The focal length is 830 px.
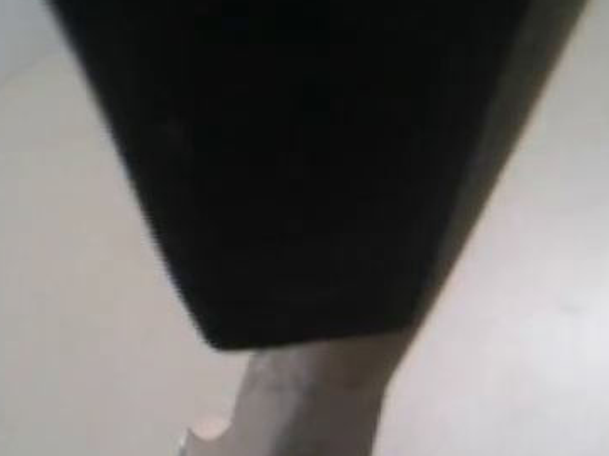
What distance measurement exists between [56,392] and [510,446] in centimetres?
15.8

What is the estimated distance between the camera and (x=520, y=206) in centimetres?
35.9

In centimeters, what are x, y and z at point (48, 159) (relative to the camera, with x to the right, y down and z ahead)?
(-15.0, -4.0, 48.5)

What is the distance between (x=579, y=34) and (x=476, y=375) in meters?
0.319

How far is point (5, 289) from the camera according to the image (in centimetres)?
36.4

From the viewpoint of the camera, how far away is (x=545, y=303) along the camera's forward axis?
0.983 feet

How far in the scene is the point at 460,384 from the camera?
270 millimetres

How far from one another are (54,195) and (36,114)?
0.136 m

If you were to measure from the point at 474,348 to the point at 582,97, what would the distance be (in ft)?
0.697

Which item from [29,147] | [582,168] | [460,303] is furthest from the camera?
[29,147]

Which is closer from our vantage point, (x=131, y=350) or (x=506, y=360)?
(x=506, y=360)

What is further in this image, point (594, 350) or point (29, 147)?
point (29, 147)

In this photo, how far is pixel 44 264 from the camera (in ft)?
1.239

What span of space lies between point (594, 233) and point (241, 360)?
0.148 meters

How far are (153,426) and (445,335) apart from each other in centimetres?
10.5

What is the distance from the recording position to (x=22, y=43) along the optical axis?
0.645 m

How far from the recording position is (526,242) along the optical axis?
1.095ft

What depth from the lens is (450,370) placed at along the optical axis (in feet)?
0.906

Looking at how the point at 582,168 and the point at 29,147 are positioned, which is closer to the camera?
the point at 582,168

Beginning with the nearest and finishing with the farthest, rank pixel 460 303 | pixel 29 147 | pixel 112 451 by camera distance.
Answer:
pixel 112 451 → pixel 460 303 → pixel 29 147

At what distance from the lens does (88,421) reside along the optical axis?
0.280 m

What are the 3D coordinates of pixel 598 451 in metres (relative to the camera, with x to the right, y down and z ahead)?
(0.083, 0.063, 0.238)

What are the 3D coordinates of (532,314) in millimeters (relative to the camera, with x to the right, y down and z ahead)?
(80, 31, 295)
